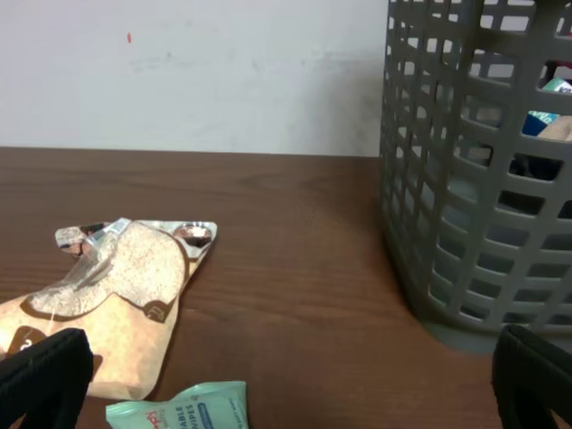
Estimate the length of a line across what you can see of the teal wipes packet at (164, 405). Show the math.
Actual size ≈ 8.1 cm
Opposite edges: (110, 405), (244, 405)
Size in pixels = 244 - 110 = 134 px
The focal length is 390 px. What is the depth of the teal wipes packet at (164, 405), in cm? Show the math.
Distance = focal length * actual size / size in pixels = 390 * 8.1 / 134 = 23.6 cm
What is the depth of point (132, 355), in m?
0.28
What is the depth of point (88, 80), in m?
0.56
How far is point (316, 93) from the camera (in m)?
0.56
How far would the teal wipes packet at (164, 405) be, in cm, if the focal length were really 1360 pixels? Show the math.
Distance = focal length * actual size / size in pixels = 1360 * 8.1 / 134 = 82.2 cm
